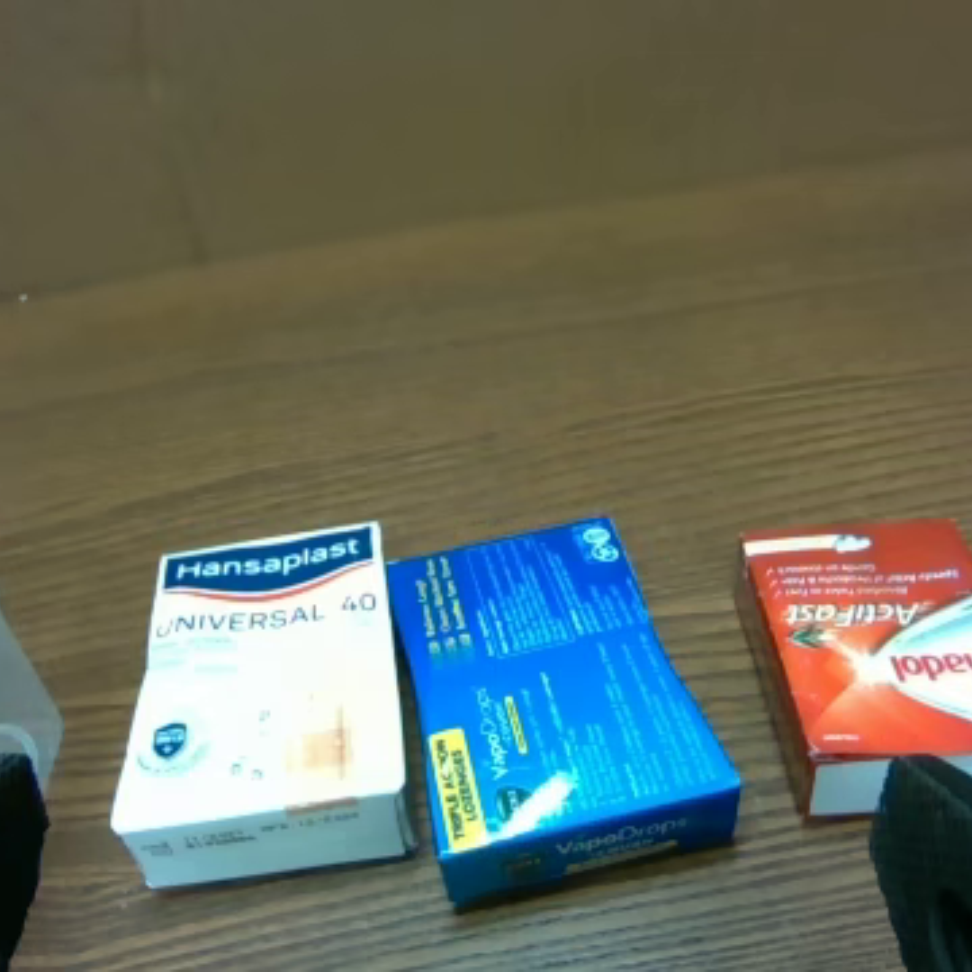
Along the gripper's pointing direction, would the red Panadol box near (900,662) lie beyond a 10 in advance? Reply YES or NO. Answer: NO
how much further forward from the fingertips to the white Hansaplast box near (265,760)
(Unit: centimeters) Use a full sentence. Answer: The axial distance from the jaws to the white Hansaplast box near (265,760) is 11.8 cm.
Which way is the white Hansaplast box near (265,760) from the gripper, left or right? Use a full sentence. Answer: To reach the white Hansaplast box near (265,760), the hand has to go left.
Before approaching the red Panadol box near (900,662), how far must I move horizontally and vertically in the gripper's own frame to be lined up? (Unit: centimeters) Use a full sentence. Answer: Aligning the claw with the red Panadol box near (900,662) in the end effector's frame takes 12.8 cm right and 7.8 cm down.
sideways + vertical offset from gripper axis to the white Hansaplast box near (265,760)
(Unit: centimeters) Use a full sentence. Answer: The in-plane displacement from the gripper axis to the white Hansaplast box near (265,760) amounts to 5.1 cm left and 10.1 cm down.
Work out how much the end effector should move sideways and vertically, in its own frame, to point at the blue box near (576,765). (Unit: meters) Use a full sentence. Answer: In the tool frame, pointing the fingers straight at the blue box near (576,765) calls for a shift of 0.034 m right and 0.095 m down.
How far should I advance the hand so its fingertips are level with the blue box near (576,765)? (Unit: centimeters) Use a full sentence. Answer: Measured along the approach axis, the fingertips are short of the blue box near (576,765) by 11.0 cm.
